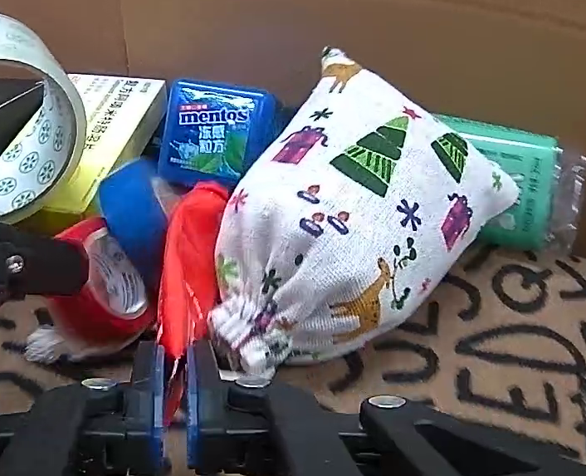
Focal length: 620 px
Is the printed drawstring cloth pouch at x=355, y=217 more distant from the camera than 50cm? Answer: No
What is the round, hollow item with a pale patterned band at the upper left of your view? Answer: A roll of tape
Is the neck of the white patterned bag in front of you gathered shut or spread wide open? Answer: Gathered shut
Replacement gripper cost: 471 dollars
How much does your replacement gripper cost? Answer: 471 dollars
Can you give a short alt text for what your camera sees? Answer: A Christmas-print cloth pouch lies among a Mentos container, rolls of tape and other small items on a cardboard surface with black lettering.
